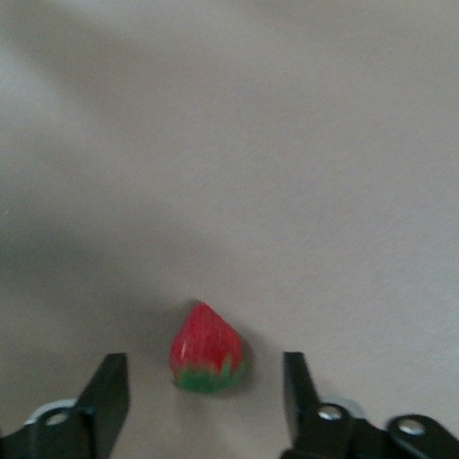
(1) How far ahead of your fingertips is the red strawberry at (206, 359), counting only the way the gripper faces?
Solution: 0.026 metres
